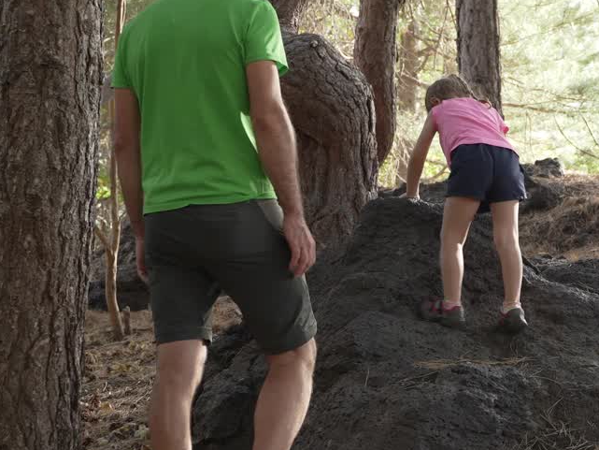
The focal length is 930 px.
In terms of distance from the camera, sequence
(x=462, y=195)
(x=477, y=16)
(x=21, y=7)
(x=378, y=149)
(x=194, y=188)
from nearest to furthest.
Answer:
(x=194, y=188), (x=21, y=7), (x=462, y=195), (x=378, y=149), (x=477, y=16)

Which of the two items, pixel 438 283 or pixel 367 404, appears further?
pixel 438 283

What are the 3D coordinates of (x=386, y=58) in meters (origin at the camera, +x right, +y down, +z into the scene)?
(0.74, -1.42, 7.95)

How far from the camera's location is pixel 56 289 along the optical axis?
3890 mm

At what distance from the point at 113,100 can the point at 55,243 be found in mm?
744

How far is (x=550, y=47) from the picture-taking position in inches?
799

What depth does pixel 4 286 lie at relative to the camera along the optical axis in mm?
3840

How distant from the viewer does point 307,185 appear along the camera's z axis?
20.7 feet

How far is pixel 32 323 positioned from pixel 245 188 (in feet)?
4.16

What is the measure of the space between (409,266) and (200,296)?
1.96 meters

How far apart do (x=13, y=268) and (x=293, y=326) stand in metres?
1.33

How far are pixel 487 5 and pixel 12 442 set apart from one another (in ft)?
26.2

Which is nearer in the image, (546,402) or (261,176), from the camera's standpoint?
(261,176)

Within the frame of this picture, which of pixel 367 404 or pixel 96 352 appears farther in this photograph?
pixel 96 352

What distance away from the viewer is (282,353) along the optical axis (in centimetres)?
317

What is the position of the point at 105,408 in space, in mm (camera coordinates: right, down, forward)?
(-1161, 1106, 5783)

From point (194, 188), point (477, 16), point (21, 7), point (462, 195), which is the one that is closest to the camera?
point (194, 188)

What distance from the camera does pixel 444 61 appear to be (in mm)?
15059

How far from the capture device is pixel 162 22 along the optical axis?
3.21 m

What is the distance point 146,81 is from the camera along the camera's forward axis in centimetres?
324

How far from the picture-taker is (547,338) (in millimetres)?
4640

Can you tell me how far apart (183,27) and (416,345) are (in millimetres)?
1975

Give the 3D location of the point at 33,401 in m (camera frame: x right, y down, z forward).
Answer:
(-1.05, 0.70, 3.84)
